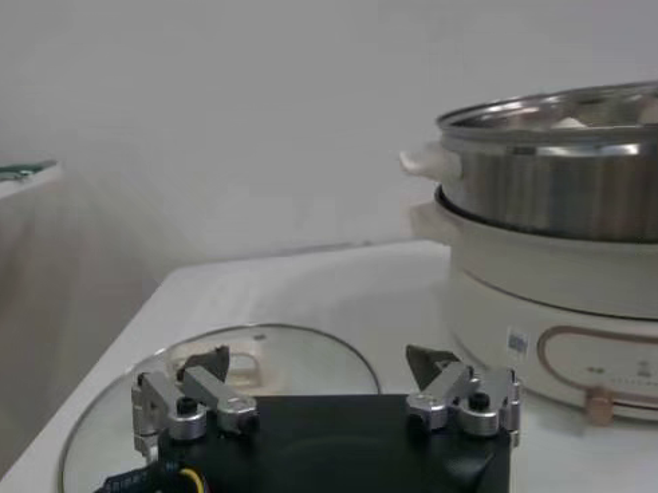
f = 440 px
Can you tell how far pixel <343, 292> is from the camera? About 23.6 inches
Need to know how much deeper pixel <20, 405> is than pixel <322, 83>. About 8.6 inches
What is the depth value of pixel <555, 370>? About 13.6 inches
